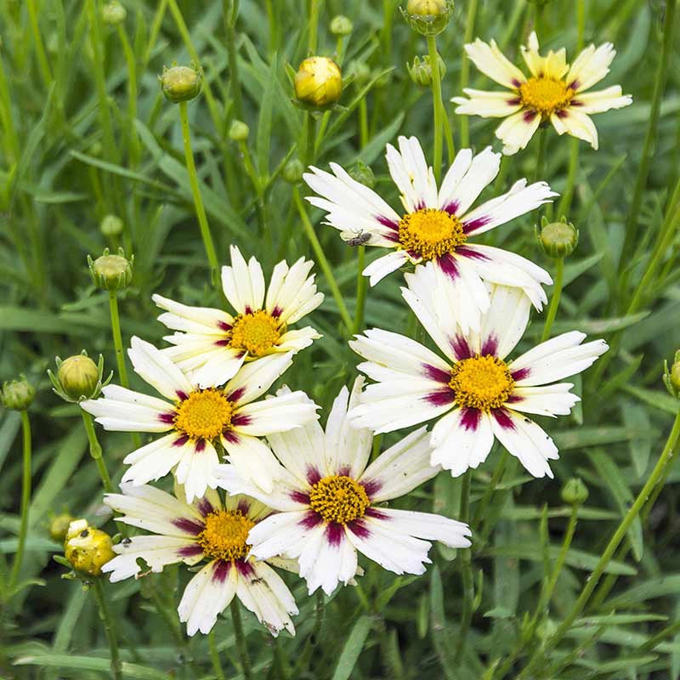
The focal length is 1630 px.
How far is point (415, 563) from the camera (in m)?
0.318
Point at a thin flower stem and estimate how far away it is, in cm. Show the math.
Position in the image: (23, 499)
Edge pixels: (11, 587), (26, 412)
Size in the image = sqrt((26 - 11)^2 + (587 - 412)^2) = 176 px
Physical size: about 3.9 cm
Distance = focal length * physical size / size in the image = 1630 * 3.9 / 176 = 36.1 cm
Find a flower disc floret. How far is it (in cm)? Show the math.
Position in the image: (430, 233)
Edge pixels: (399, 233), (465, 234)
Size in the image = sqrt((465 - 399)^2 + (234 - 233)^2) = 66 px
Physical size: about 1.4 cm
Distance = focal length * physical size / size in the image = 1630 * 1.4 / 66 = 34.6 cm
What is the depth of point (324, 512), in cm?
33.0
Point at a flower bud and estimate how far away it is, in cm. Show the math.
Position in the image: (87, 548)
Edge pixels: (73, 522), (100, 574)
Size in the image = sqrt((100 - 73)^2 + (574 - 522)^2) = 59 px
Physical size: about 1.2 cm
Distance = focal length * physical size / size in the image = 1630 * 1.2 / 59 = 33.2 cm
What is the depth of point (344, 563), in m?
0.318
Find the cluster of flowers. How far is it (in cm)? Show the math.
Position in the image: (409, 388)
Edge pixels: (116, 580), (613, 53)
Size in the image = sqrt((613 - 116)^2 + (580 - 53)^2) = 724 px
Physical size: about 14.9 cm
Distance = focal length * physical size / size in the image = 1630 * 14.9 / 724 = 33.5 cm
